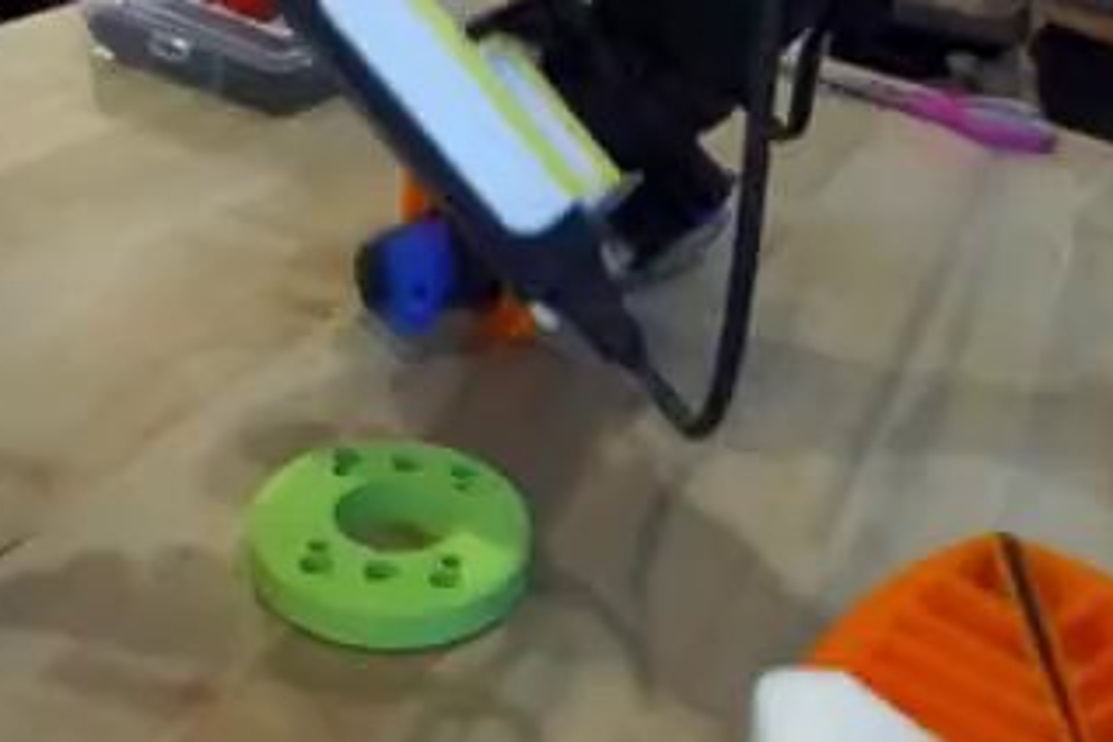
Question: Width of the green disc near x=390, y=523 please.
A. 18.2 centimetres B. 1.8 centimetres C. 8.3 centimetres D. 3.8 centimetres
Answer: C.

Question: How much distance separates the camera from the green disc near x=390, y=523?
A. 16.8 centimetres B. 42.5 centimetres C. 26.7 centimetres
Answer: B.

